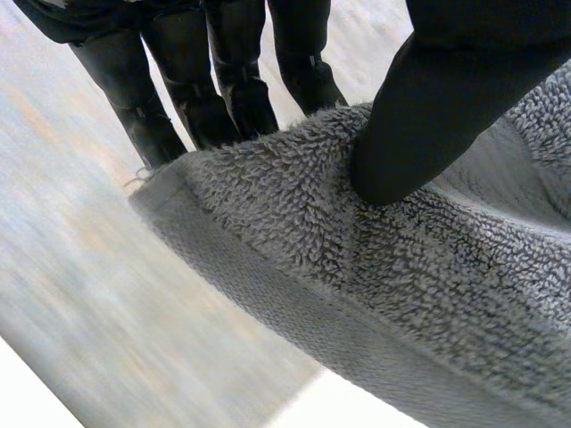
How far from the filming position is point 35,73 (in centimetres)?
51.5

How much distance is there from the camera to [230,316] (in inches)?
21.91

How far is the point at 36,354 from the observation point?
0.500 m

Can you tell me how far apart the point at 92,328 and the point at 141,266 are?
0.114 meters

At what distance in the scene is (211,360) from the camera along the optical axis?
0.548m

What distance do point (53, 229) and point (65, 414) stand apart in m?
0.258

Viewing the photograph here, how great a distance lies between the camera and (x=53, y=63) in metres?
0.521

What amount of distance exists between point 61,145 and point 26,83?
10.3 cm

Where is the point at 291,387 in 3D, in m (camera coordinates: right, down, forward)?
(0.008, 0.279, 0.571)

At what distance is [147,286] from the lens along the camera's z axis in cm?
53.4

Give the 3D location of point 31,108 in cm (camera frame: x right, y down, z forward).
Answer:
(-37.6, -16.1, 51.2)

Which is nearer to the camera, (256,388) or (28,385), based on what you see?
(28,385)

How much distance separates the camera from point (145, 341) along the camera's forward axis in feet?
1.740

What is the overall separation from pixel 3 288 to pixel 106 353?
17.2cm

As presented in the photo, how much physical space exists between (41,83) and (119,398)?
485 mm

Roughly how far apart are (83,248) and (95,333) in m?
0.129

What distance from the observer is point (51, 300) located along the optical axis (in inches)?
19.97

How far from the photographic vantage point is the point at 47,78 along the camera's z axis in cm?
51.8

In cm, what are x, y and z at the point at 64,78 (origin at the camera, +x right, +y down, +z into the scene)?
(-33.4, -21.0, 52.3)
